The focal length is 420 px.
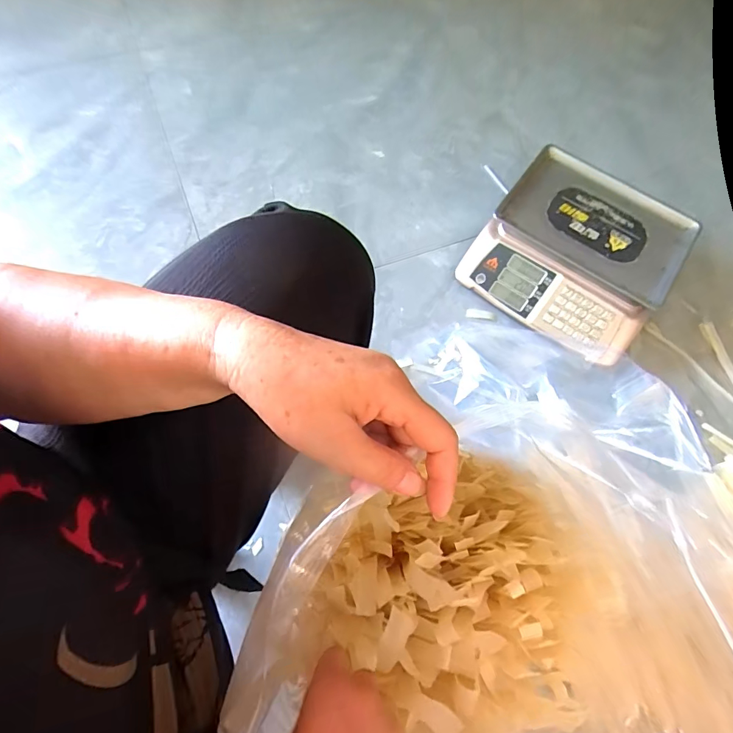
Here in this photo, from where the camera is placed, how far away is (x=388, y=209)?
92.9 cm

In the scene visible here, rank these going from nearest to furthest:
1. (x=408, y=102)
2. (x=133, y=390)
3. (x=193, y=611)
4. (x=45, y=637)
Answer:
(x=45, y=637)
(x=133, y=390)
(x=193, y=611)
(x=408, y=102)

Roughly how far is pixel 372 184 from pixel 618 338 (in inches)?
23.61

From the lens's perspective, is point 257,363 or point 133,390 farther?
point 133,390

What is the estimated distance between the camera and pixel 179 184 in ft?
2.965

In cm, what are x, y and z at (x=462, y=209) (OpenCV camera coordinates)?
(21.3, -34.8, 92.9)

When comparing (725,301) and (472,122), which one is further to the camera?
(472,122)

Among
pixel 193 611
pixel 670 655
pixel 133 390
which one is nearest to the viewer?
pixel 133 390

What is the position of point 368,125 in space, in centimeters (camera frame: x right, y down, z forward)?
(0.5, -55.8, 97.3)

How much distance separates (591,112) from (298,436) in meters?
1.267

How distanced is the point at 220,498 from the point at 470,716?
258 mm

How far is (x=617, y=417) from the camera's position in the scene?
67.1cm

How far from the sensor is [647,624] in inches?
25.00

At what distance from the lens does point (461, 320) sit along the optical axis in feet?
2.667

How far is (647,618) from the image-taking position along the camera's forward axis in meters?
0.637

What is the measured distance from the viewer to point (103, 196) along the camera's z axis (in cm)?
90.1

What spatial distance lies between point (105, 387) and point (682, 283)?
1033mm

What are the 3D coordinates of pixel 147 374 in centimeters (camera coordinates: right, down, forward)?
(-11.7, 0.4, 22.4)

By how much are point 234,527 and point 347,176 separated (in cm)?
82.7

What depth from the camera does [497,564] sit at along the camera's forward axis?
35.3cm

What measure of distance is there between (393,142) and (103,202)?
2.128ft

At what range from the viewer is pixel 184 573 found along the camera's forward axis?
0.988 ft

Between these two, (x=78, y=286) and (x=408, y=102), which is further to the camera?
(x=408, y=102)
